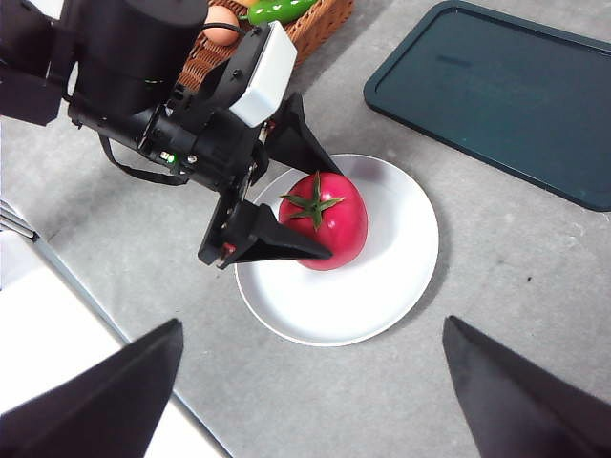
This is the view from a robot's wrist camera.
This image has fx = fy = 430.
With pixel columns counted from the left edge, is the plate seen at [400, 257]'s column minus the centre column negative or positive?
A) positive B) negative
-> A
Which way should the camera pan to bring the plate seen at [400, 257] to the middle of the frame: right or left?
A) right B) left
-> A
